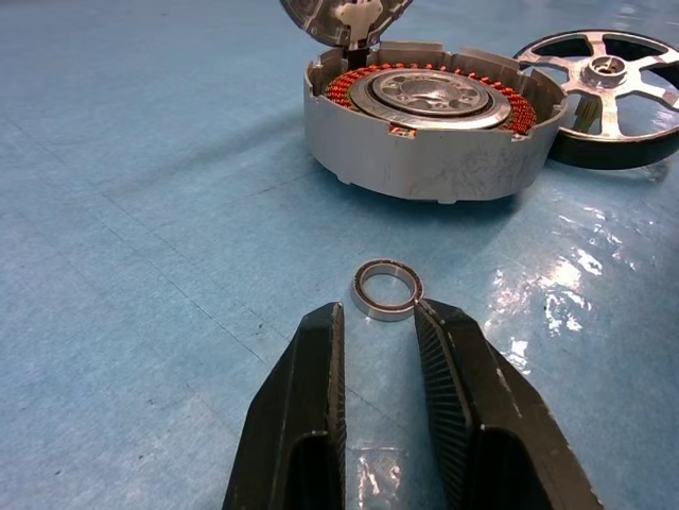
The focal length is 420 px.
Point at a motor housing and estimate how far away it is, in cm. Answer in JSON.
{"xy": [425, 150], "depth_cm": 12.5}
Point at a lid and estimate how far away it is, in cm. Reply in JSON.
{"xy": [610, 91], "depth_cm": 18.0}
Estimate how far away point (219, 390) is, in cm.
9.8
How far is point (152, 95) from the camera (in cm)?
21.1
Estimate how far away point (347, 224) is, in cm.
14.5
